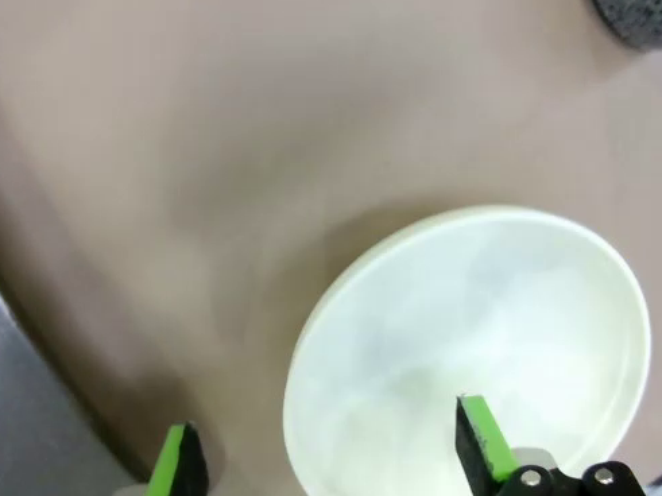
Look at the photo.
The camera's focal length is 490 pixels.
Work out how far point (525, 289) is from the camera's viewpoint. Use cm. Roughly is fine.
~15 cm.
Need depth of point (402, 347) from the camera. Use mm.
~150 mm.
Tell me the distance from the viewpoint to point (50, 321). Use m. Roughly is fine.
~0.15 m.
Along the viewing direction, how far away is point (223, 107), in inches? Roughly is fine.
~6 in.
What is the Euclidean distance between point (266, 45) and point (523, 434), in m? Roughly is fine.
~0.16 m.
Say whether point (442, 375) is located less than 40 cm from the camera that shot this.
Yep.
